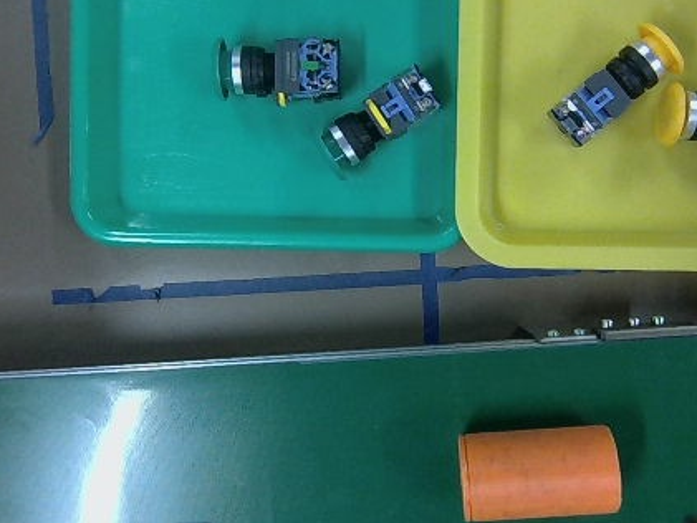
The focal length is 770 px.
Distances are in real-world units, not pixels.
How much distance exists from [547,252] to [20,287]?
0.344m

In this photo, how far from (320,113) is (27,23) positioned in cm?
20.1

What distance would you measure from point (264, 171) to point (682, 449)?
0.991 ft

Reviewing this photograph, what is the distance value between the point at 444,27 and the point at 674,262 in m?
0.204

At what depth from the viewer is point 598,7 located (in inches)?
18.87

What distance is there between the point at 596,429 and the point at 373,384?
0.126m

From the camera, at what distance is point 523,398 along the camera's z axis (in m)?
0.428

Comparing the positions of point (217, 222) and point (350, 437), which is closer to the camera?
point (350, 437)

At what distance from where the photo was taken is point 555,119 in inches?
18.27

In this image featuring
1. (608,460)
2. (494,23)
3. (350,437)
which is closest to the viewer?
(608,460)

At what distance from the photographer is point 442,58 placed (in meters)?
0.487

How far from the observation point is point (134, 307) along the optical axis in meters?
0.516

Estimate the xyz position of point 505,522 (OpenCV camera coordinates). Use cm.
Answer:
(8.9, 14.8, 43.2)

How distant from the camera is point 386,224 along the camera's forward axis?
19.29 inches

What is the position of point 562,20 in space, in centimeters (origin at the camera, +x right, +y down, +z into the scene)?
(13.5, -15.3, 48.2)

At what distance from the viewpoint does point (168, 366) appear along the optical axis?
0.445 meters

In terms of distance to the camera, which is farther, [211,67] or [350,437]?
[211,67]

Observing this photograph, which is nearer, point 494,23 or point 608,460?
point 608,460

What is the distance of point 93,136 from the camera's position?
0.493 meters

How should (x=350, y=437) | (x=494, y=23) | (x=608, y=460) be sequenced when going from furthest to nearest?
(x=494, y=23), (x=350, y=437), (x=608, y=460)

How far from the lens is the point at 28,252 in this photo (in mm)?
521

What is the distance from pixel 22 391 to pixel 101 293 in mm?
89

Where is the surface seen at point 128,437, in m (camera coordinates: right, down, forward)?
(-0.125, 0.101, 0.447)
